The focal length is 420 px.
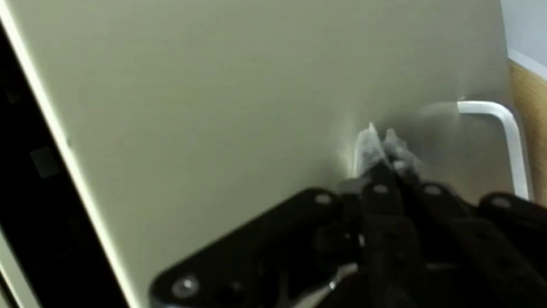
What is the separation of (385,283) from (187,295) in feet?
0.136

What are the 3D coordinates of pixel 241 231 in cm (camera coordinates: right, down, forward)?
(-0.8, 2.1, 11.2)

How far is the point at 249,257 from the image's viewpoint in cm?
10.1

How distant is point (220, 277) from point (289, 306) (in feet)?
0.100

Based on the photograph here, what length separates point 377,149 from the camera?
0.531ft

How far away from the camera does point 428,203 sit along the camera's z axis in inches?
4.76

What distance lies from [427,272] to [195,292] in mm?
52

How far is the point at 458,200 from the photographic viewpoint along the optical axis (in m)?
0.125

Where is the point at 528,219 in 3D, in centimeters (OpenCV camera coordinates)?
(6.9, 1.8, 10.9)

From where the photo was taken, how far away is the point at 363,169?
0.160m

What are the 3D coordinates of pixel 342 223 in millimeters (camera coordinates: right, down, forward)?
(21, 21, 123)

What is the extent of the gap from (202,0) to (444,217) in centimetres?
10.6

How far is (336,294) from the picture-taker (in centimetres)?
9.1

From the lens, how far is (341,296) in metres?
0.088

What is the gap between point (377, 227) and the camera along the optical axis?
0.340 feet

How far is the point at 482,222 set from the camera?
10.4 centimetres
